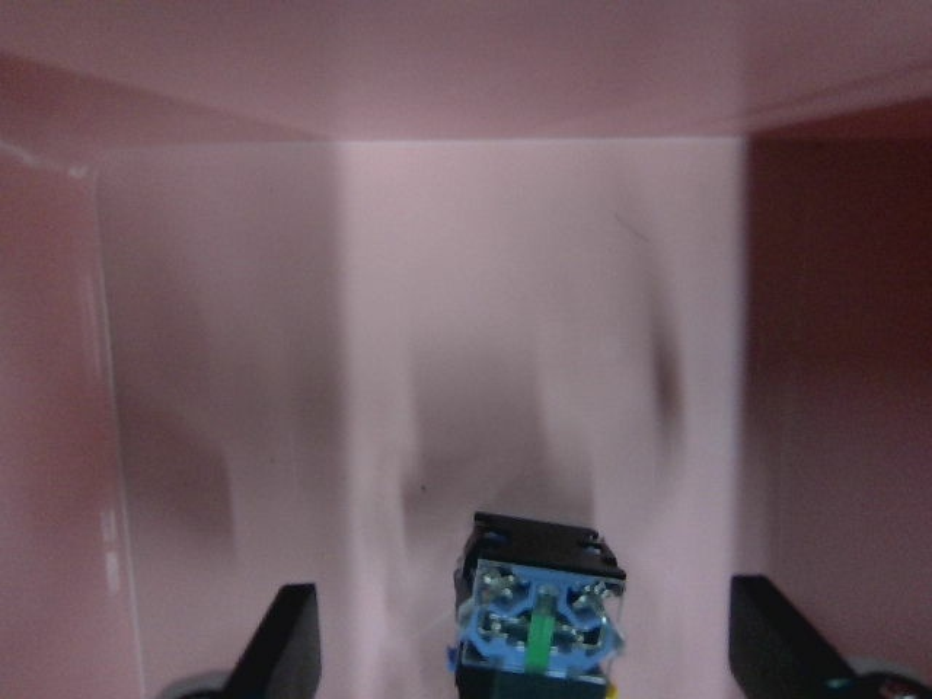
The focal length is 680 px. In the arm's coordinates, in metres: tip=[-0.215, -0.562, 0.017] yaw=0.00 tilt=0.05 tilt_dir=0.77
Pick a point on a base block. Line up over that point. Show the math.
Base block: at (539, 613)
Where the gripper would land: (518, 593)
Gap right in the image ≈ 0.003 m
Gap up in the image ≈ 0.000 m
Image right, in the arm's axes = (cos(yaw), sin(yaw)) = (cos(0.00), sin(0.00)) = (1.000, 0.000)
Image up, in the arm's axes = (-sin(yaw), cos(yaw)) = (0.000, 1.000)
Move = gap right × image right + gap up × image up = 0.003 × (1.000, 0.000) + 0.000 × (0.000, 1.000) = (0.003, 0.000) m
Target = tip + move = (-0.215, -0.562) + (0.003, 0.000) = (-0.212, -0.562) m
Length of the move = √(0.003² + 0.000²) = 0.003 m
Lined up to begin with (within 0.02 m)? 0.003 < 0.02, so yes
